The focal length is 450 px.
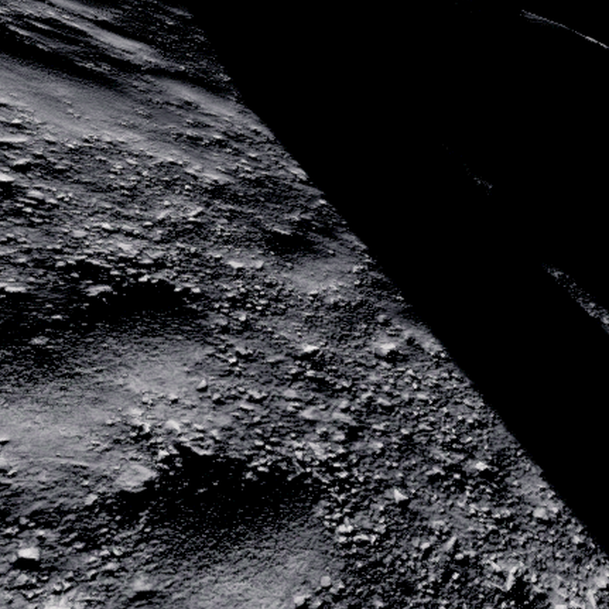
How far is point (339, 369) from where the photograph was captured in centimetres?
242

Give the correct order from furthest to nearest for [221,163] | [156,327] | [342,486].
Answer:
[221,163] > [156,327] > [342,486]

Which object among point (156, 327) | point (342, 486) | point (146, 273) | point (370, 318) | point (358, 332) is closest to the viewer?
point (342, 486)

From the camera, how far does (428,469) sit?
2.11m

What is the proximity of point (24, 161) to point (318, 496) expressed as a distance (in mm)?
2493

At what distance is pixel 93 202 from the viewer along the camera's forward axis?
8.88ft

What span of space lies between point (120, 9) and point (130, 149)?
398 centimetres

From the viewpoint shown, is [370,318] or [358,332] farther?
[370,318]

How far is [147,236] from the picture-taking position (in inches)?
105

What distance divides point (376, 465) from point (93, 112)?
10.8 ft

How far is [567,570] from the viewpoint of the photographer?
1966 millimetres

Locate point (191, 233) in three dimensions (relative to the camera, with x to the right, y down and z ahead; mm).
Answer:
(-690, -418, 2863)

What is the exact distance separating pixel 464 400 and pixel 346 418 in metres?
0.91

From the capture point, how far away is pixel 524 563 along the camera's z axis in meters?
1.90

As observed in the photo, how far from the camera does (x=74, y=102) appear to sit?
142 inches

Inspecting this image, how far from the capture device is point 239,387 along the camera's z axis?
6.72ft

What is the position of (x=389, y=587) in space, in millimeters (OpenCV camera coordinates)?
(316, 1055, 1577)

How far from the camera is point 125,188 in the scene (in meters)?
2.95

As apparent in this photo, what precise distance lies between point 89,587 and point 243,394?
3.08ft

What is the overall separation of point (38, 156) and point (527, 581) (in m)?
3.44

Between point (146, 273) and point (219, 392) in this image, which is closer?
point (219, 392)

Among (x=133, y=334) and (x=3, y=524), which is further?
(x=133, y=334)

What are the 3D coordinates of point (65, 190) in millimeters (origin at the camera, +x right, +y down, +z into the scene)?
(-1349, -631, 2692)
